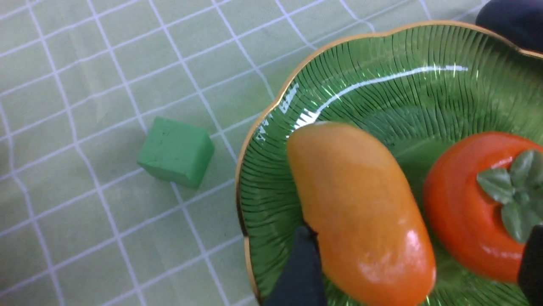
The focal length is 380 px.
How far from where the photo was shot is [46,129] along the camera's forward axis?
0.294 m

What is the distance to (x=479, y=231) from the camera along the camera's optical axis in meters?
0.184

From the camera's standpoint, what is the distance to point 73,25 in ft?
1.109

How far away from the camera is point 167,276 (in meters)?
0.249

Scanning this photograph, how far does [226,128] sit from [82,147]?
0.108 m

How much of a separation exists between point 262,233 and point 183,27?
0.199 metres

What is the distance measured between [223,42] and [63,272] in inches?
8.12

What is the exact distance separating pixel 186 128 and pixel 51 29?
18.9 centimetres

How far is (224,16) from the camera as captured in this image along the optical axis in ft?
1.080

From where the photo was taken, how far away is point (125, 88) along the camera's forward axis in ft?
1.002

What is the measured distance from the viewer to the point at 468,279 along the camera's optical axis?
22.2 cm

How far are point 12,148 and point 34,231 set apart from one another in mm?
70

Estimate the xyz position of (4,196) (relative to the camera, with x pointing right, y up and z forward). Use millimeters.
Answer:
(-193, -28, 274)

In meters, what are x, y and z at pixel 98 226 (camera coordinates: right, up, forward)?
(-0.120, -0.047, 0.263)

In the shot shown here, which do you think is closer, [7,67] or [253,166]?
[253,166]

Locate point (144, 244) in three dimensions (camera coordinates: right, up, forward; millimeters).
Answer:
(-87, -58, 258)

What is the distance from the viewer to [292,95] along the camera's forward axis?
245mm

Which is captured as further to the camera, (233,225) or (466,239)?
(233,225)

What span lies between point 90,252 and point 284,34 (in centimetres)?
21.9

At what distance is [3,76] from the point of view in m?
0.314
